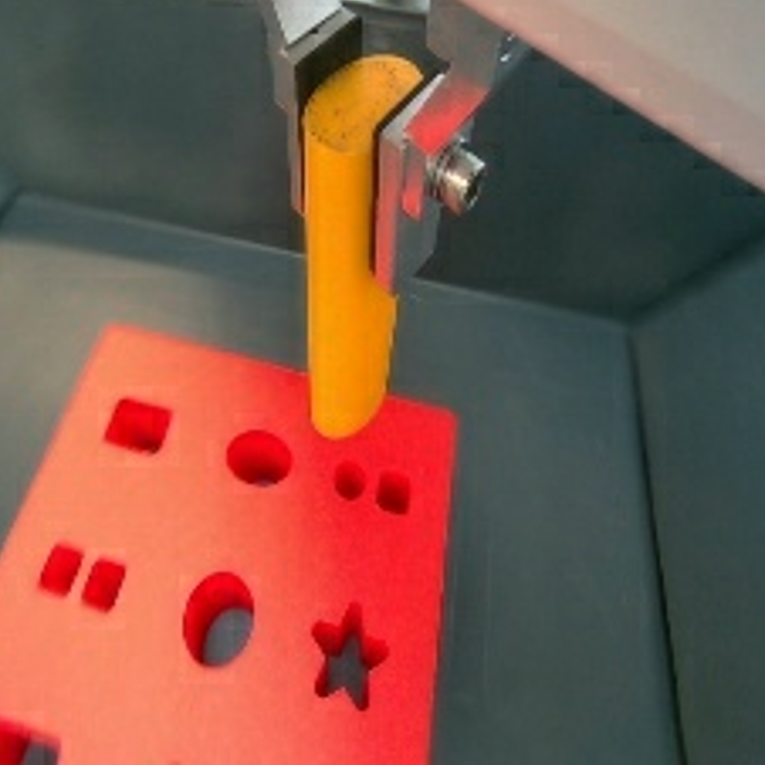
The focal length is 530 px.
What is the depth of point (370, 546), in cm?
27.9
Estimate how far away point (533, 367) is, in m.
0.39
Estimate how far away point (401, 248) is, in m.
0.13
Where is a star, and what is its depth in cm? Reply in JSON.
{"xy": [350, 654], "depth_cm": 28.0}
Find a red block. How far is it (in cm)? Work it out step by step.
Pixel: (181, 489)
Edge pixels: (5, 545), (440, 581)
Span in pixels = √((440 − 5)² + (581 − 545)²) = 436 px
True span ≈ 22.9 cm
Depth = focal length × true span / span in pixels = 530 × 22.9 / 436 = 27.8 cm
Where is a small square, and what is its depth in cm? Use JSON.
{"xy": [140, 428], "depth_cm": 33.5}
